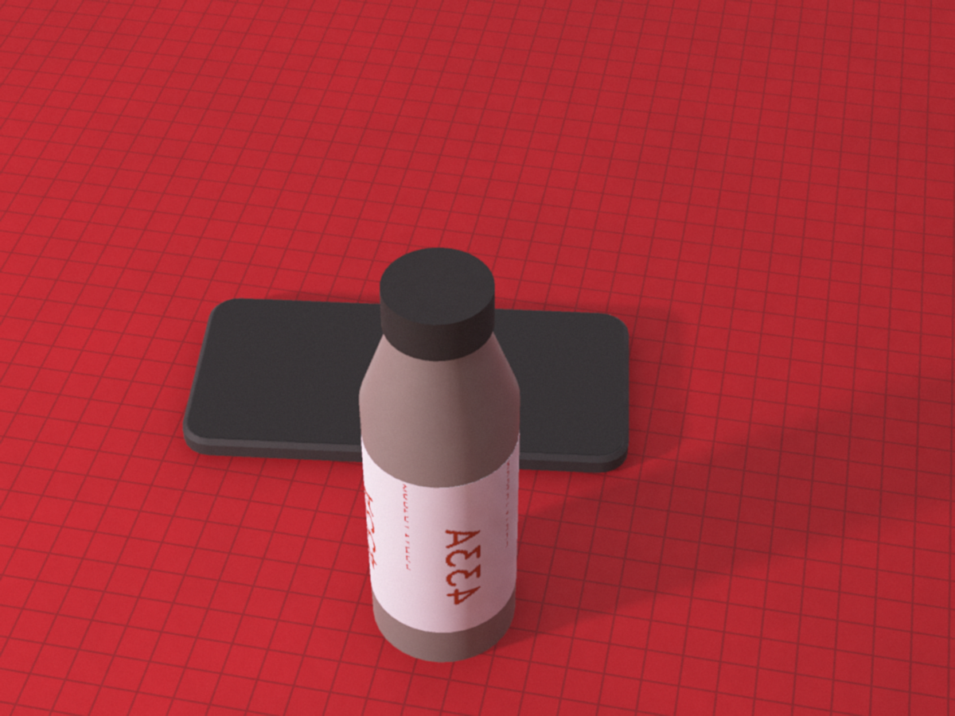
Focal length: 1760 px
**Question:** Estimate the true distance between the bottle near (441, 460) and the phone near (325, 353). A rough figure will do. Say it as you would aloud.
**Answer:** Six inches

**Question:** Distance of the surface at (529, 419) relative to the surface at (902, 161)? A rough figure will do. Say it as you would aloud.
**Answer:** Eight inches

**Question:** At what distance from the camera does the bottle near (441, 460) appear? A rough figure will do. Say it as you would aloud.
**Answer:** Nineteen inches

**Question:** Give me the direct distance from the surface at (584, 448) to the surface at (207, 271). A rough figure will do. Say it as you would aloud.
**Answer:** Seven inches

